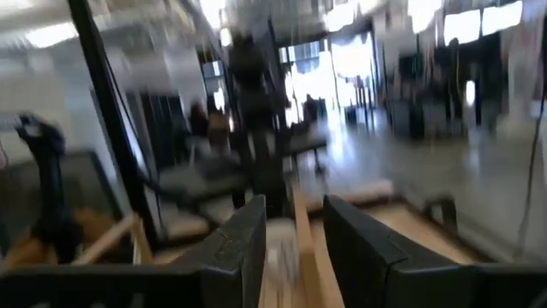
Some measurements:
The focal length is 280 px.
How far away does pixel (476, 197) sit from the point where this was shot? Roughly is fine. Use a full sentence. From the viewpoint of this photo, pixel (476, 197) is 2.7 m away.
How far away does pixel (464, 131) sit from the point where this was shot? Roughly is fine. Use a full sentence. From the viewpoint of this photo, pixel (464, 131) is 4.2 m away.
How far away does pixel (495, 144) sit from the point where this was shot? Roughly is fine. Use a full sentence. From the viewpoint of this photo, pixel (495, 144) is 3.9 m away.
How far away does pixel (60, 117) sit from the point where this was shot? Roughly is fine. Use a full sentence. From the viewpoint of this photo, pixel (60, 117) is 3.2 m away.
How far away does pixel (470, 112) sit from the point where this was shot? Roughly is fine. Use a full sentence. From the viewpoint of this photo, pixel (470, 112) is 4.0 m away.
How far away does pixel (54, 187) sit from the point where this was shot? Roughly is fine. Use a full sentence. From the viewpoint of this photo, pixel (54, 187) is 0.8 m away.
